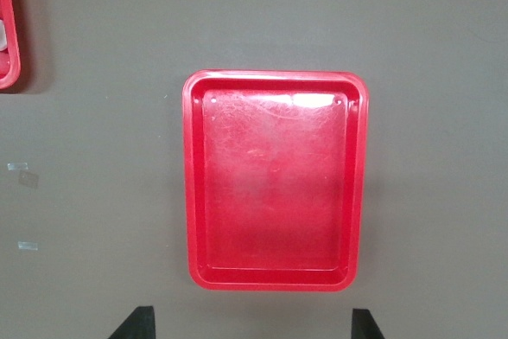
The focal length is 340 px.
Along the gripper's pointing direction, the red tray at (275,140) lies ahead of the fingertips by 36.0 centimeters.
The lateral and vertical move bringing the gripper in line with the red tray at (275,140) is 0.9 centimeters right and 10.0 centimeters up.
